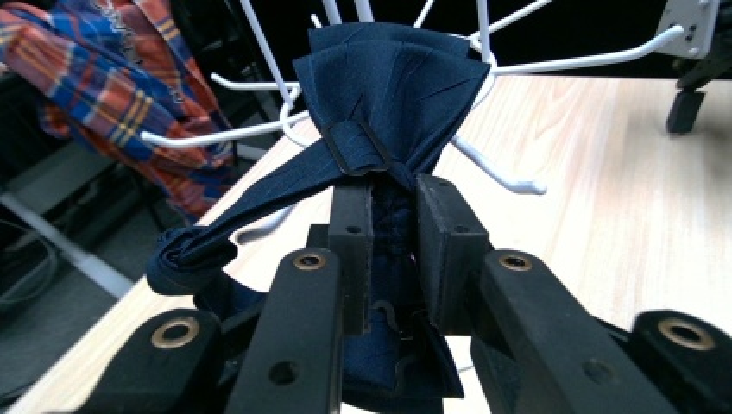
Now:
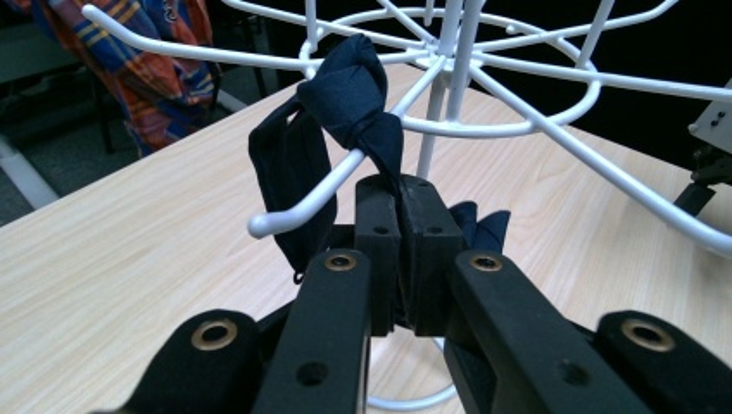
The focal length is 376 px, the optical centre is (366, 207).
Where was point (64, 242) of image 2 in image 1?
[155, 312]
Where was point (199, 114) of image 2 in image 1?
[226, 173]
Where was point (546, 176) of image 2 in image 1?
[543, 131]
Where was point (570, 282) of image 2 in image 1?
[586, 220]
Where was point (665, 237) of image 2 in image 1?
[672, 151]
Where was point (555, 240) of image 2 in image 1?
[564, 187]
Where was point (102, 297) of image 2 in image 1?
hidden
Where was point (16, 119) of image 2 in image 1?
[81, 226]
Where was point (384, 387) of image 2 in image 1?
hidden
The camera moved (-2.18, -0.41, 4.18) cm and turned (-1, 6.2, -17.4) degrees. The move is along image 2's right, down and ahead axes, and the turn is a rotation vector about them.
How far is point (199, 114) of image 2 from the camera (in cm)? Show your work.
Match in image 1: (226, 173)
Lens distortion: small
Without the rotation = (226, 173) rotated by (1, -6.2, 17.4) degrees = (196, 116)
Parallax in x = 196 - 199 = -3 px, too small to triangulate
Depth by eye ≈ 98.8 cm
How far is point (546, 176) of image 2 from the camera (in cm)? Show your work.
Match in image 1: (543, 131)
Lens distortion: small
Without the rotation = (543, 131) rotated by (1, -6.2, 17.4) degrees = (511, 176)
Parallax in x = 511 - 546 = -35 px
Pixels from centre = 511 - 366 = 145 px
Depth = (focal length × move right - pixels from centre × move ahead) / parallax = (376 × (-2.18) - 145 × 4.18) / (-35) = (-819.68 - 606.1) / (-35) = -1425.78 / (-35) = 40.7 cm
